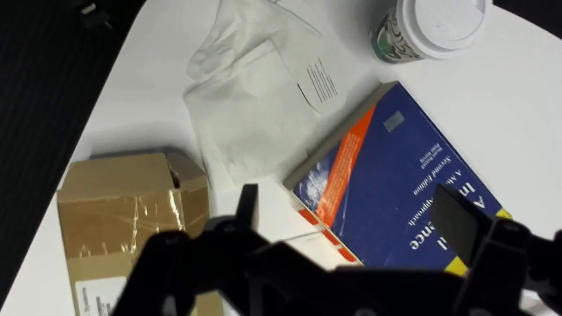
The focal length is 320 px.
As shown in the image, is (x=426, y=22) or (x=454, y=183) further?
(x=454, y=183)

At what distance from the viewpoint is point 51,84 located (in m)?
1.057

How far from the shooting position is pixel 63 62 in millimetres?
1058

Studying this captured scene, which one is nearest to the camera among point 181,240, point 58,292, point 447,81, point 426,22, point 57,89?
point 181,240

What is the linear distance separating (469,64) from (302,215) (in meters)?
0.314

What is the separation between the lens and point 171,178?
0.340 m

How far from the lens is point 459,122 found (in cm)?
45.6

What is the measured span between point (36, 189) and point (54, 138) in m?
0.182

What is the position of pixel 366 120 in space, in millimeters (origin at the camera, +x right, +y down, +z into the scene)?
(101, -47, 391)

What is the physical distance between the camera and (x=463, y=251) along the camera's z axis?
133 millimetres

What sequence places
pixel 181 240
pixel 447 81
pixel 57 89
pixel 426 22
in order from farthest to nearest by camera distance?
pixel 57 89, pixel 447 81, pixel 426 22, pixel 181 240

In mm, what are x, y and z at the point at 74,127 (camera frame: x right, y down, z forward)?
(-700, -109, 1081)

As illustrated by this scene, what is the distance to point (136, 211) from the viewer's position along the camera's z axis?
0.322 m

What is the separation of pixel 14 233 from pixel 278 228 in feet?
3.683

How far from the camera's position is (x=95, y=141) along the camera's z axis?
14.82 inches

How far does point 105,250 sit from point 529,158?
577mm

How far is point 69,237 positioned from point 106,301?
0.076 meters

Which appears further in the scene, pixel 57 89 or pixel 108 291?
pixel 57 89

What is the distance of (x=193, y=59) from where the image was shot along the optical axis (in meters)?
0.384

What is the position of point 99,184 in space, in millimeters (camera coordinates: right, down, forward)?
(-187, 25, 328)

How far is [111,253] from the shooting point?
0.323m

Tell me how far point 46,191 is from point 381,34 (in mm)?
1183

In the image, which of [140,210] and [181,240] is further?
[140,210]
